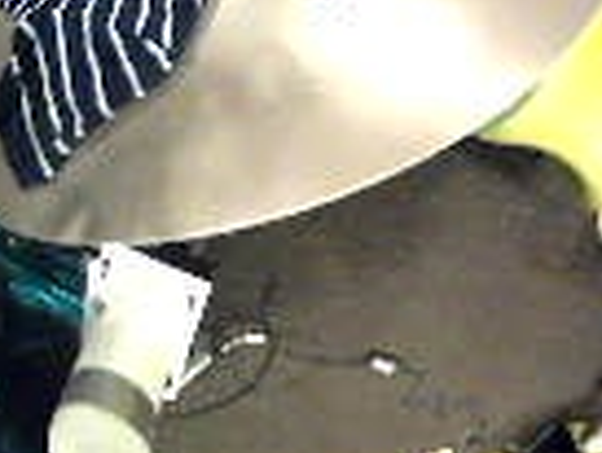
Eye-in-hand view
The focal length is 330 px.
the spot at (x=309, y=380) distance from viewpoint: 1.37 m.
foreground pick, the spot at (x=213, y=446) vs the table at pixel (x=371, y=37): The table at pixel (x=371, y=37).
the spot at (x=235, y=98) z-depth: 0.27 m.
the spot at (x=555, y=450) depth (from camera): 1.75 m.
